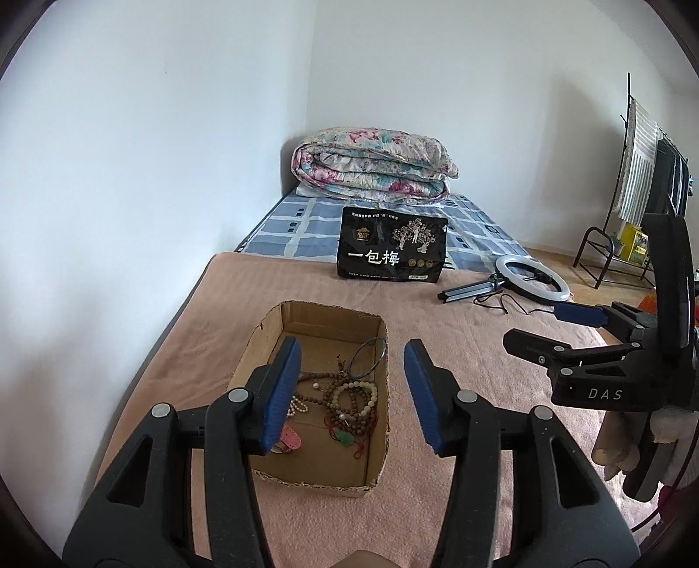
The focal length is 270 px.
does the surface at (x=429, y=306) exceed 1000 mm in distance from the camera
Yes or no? no
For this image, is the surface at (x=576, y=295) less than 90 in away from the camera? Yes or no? yes
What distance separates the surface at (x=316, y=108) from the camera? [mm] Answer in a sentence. The camera is separated from the surface at (x=316, y=108) by 1370 mm.
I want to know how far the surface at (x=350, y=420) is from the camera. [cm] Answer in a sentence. The estimated depth of the surface at (x=350, y=420) from the camera is 29.8 cm.
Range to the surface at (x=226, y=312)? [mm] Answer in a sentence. The camera is separated from the surface at (x=226, y=312) by 455 mm.
